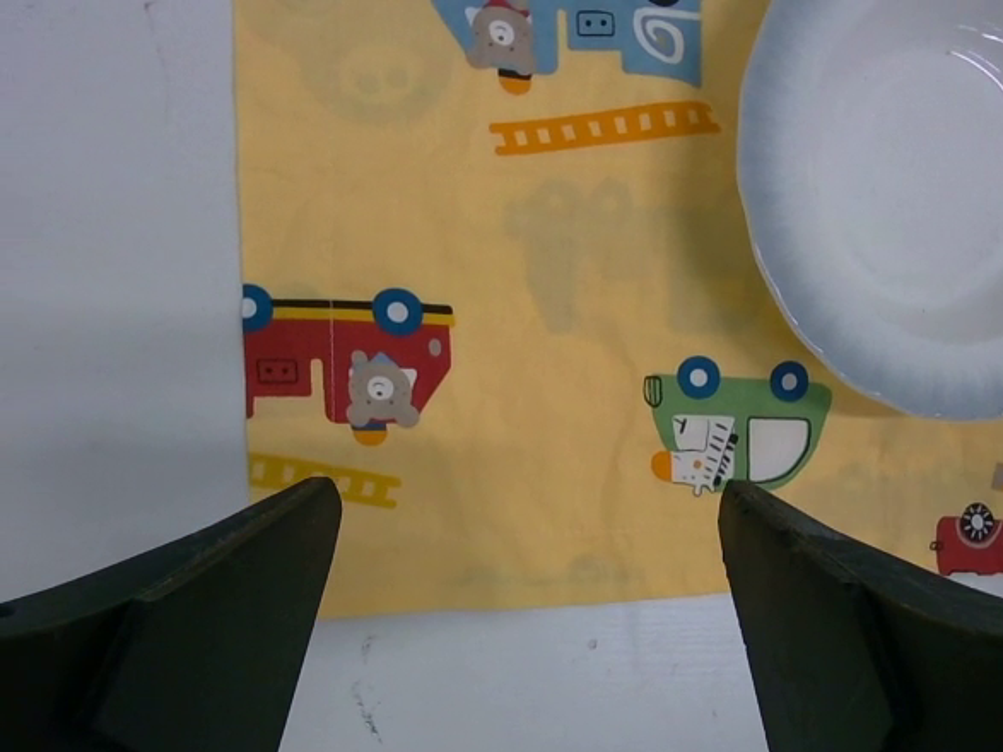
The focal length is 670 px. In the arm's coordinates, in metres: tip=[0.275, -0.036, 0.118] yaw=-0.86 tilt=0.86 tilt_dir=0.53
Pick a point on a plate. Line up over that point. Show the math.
Plate: at (916, 135)
Spot straight below the gripper: (480, 448)
Gap right in the image: about 0.184 m
Gap up in the image: about 0.128 m
Image right, in the arm's axes = (cos(yaw), sin(yaw)) = (cos(-0.86), sin(-0.86)) = (0.652, -0.758)
Image up, in the arm's axes = (-sin(yaw), cos(yaw)) = (0.758, 0.652)
Move = gap right * image right + gap up * image up = 0.184 * (0.652, -0.758) + 0.128 * (0.758, 0.652) = (0.217, -0.056) m
Target = tip + move = (0.275, -0.036) + (0.217, -0.056) = (0.492, -0.092) m
Length of the move = sqrt(0.217^2 + (-0.056)^2) = 0.224 m
Lined up before the move (within 0.02 m)? 0.224 >= 0.02, so no
